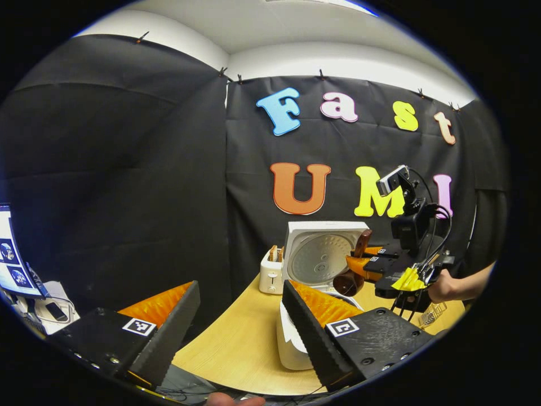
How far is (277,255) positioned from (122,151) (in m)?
0.805

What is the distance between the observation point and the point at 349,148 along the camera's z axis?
2.912 ft

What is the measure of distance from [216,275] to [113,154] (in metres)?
0.884

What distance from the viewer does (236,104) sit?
3.220 feet

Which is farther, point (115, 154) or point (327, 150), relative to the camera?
point (327, 150)

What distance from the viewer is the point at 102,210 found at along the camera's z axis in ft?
1.421

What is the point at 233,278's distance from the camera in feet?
3.413

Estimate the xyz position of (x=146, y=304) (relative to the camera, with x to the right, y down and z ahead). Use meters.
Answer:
(-0.079, 0.078, 0.079)

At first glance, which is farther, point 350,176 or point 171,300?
point 350,176

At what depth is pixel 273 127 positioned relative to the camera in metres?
0.976

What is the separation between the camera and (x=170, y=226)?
2.286ft

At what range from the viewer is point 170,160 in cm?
68.3

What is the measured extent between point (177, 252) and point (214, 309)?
1.783 ft

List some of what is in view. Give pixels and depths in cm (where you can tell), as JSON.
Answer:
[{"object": "wire rack", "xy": [433, 312]}, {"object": "white toaster", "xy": [271, 272], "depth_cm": 64.9}, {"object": "monitor", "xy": [1, 248]}, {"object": "white rice cooker", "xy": [293, 338], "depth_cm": 28.9}, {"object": "brown wooden spoon", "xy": [350, 281]}]

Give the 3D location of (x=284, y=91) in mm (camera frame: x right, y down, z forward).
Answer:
(112, -793, 925)

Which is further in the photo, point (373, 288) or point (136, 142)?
point (373, 288)

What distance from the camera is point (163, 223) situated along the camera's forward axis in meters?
0.665

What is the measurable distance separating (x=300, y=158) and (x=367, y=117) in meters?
0.523
